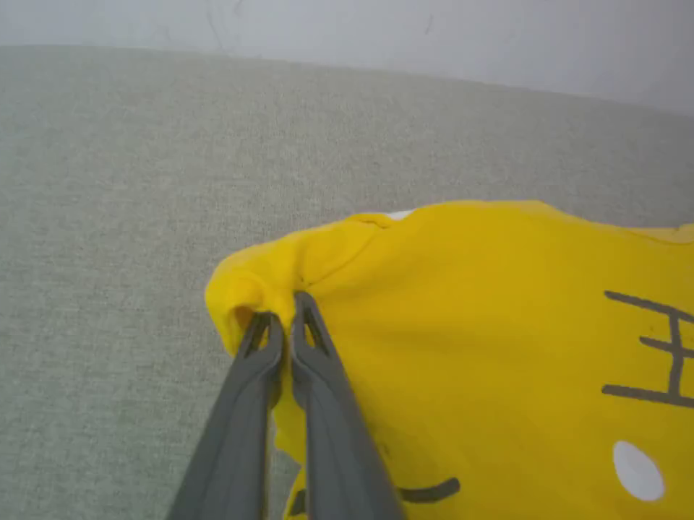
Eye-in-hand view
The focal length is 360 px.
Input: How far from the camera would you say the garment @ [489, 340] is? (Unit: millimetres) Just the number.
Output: 140
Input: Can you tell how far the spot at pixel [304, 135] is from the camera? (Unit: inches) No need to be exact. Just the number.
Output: 9
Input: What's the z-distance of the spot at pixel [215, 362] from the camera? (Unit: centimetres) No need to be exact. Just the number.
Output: 14
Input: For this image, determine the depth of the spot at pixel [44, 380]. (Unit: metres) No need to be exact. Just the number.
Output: 0.13
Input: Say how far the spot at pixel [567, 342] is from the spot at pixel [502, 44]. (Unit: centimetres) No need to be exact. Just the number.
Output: 46
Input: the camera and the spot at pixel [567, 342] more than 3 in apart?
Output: yep
